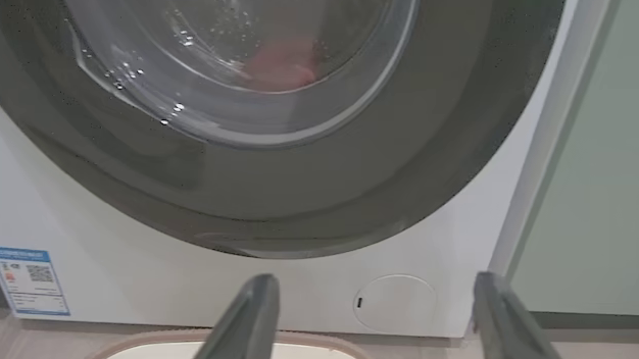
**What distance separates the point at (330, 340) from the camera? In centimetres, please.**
52.2 centimetres.

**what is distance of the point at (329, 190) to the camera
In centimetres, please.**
52.7 centimetres.

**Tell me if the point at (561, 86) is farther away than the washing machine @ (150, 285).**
No.

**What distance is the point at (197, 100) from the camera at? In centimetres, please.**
55.1 centimetres.

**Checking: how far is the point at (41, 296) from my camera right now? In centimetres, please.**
68.7 centimetres.

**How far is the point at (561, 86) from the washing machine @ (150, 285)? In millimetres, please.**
549 millimetres.

